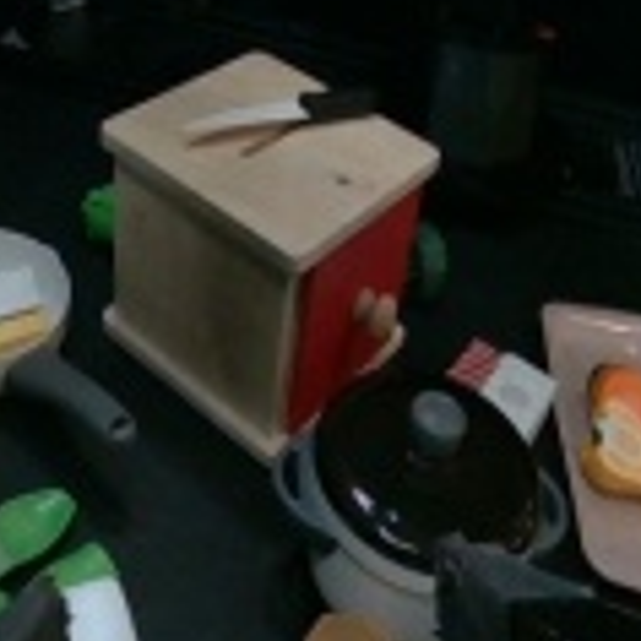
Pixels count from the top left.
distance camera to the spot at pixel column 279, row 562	429 mm
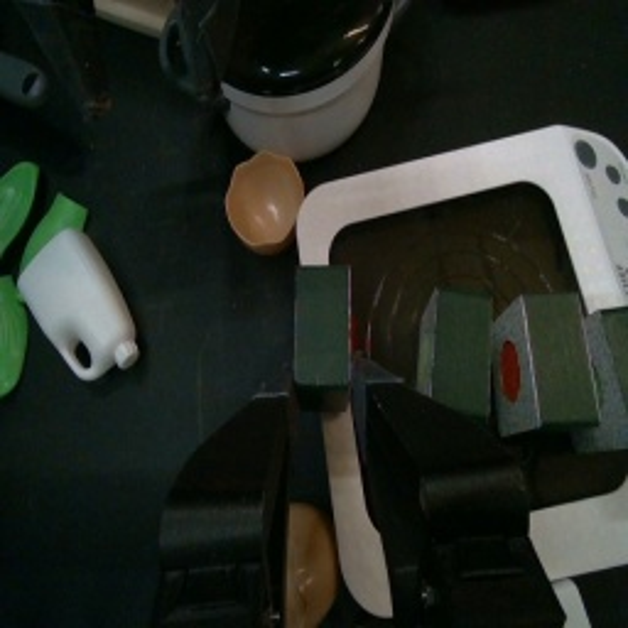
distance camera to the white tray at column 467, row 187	191 mm
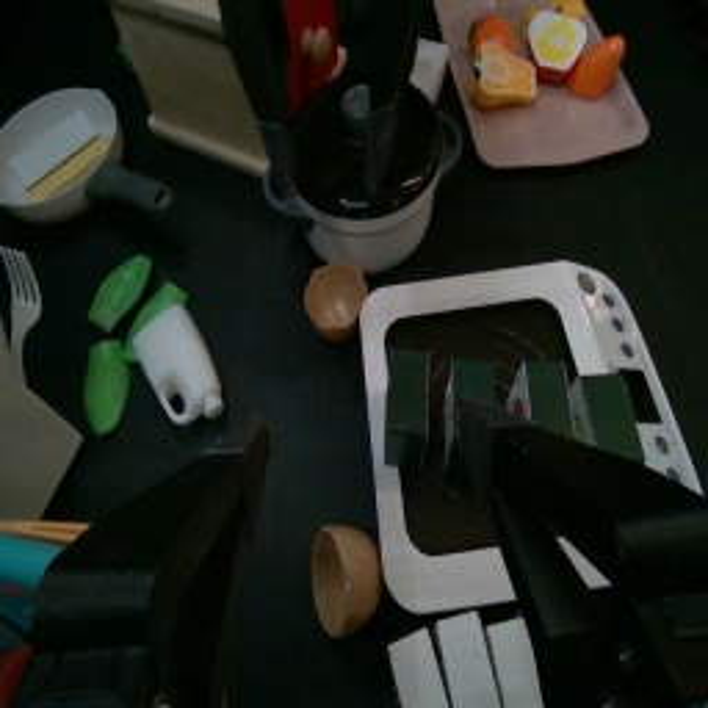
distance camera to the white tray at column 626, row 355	267 mm
